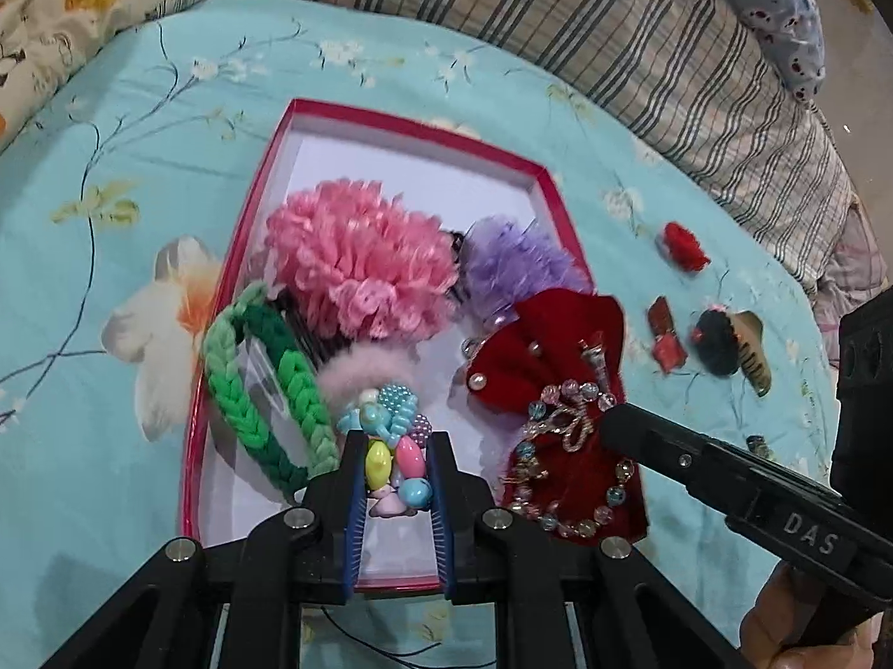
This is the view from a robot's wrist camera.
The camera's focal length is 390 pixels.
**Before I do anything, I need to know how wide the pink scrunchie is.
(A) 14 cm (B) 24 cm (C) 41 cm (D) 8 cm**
(D) 8 cm

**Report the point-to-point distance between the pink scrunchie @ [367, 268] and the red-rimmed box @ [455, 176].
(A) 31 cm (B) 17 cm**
(B) 17 cm

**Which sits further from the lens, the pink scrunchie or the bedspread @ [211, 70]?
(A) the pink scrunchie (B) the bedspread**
(B) the bedspread

